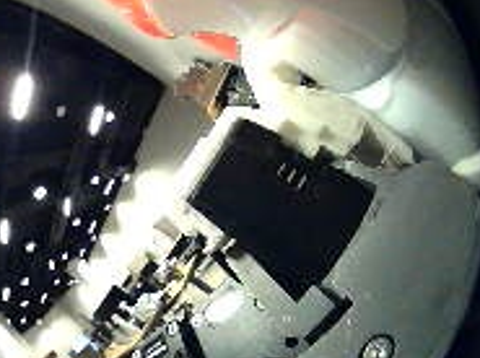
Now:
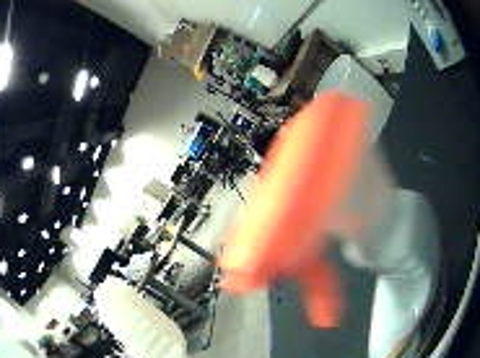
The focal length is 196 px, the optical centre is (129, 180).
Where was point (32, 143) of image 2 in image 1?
[46, 173]
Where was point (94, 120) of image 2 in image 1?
[108, 154]
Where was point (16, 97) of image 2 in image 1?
[34, 126]
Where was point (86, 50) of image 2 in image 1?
[103, 84]
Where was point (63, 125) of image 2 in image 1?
[77, 157]
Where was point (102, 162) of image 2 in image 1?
[114, 196]
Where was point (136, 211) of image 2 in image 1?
[145, 247]
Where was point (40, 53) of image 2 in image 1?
[59, 86]
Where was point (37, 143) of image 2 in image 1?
[51, 173]
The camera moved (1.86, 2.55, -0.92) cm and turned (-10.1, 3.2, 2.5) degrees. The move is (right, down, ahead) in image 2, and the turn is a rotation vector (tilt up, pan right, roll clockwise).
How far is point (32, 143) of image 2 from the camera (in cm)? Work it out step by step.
Match in image 1: (46, 173)
Lens distortion: too large to triangulate
Depth by eye ≈ 418.0 cm
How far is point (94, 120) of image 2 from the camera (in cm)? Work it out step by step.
Match in image 1: (108, 154)
Lens distortion: small
Without the rotation = (108, 154) rotated by (10.1, -3.2, -2.5) degrees = (94, 119)
Shift in y = 119 − 120 = -1 px, too small to triangulate
Depth by eye ≈ 556.5 cm
